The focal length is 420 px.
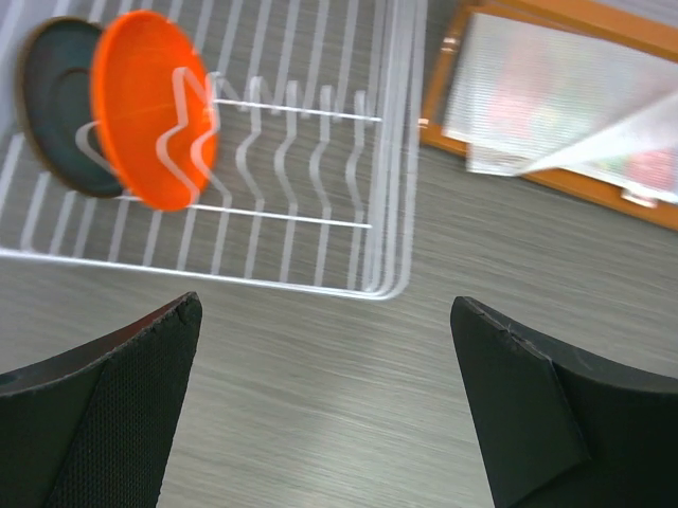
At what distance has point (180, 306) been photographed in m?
0.131

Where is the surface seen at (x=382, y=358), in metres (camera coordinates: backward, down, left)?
(-0.372, 0.091, -0.038)

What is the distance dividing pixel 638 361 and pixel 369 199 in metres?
0.296

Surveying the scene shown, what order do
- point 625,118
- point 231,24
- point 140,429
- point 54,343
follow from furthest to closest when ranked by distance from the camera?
point 231,24
point 625,118
point 54,343
point 140,429

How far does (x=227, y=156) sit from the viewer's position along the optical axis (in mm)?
408

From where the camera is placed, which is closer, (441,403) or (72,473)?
(72,473)

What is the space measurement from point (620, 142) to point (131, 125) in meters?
0.427

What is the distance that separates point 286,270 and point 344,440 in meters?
0.157

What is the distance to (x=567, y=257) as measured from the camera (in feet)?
1.332

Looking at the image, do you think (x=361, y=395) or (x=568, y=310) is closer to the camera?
(x=361, y=395)

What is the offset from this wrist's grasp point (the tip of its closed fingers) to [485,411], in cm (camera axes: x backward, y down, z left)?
(3.0, 2.7, -4.5)

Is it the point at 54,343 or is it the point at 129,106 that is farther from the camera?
the point at 54,343

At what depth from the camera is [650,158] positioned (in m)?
0.395

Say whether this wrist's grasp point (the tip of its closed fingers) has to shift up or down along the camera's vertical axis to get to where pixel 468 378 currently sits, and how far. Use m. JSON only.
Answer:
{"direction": "down", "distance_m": 0.021}

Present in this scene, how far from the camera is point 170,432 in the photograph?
0.398 ft

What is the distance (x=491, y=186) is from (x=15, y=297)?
456 mm

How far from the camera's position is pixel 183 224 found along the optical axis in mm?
389

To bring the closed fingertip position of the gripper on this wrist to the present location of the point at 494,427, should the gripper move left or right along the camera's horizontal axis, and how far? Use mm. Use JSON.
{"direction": "right", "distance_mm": 46}

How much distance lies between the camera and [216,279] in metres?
0.378

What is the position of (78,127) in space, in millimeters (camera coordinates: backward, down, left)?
(-325, -102, 206)

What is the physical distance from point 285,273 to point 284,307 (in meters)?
0.031

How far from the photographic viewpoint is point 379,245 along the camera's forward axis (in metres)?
0.397

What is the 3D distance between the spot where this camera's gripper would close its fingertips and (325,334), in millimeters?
231

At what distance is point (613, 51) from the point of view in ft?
1.366

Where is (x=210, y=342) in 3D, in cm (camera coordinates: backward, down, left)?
(-36.6, 7.6, 11.4)

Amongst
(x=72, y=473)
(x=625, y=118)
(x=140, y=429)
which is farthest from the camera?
(x=625, y=118)

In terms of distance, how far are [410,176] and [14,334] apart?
0.387 metres
